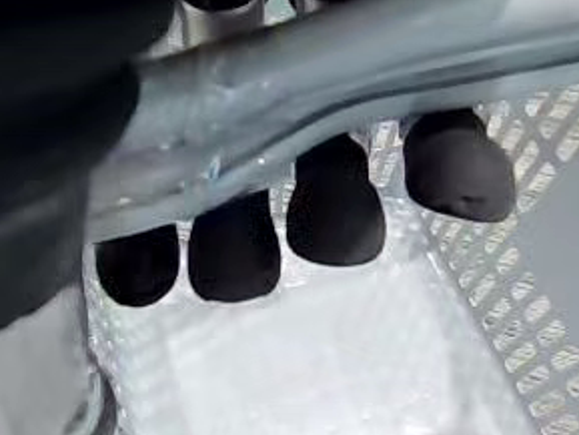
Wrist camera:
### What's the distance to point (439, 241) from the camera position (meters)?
0.394 m

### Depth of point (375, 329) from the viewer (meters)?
0.382 m

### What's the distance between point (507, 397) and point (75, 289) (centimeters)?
33.3 cm

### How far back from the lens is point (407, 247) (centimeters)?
40.8 cm

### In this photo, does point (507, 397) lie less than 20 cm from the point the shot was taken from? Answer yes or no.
No

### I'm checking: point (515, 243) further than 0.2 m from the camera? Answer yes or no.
Yes

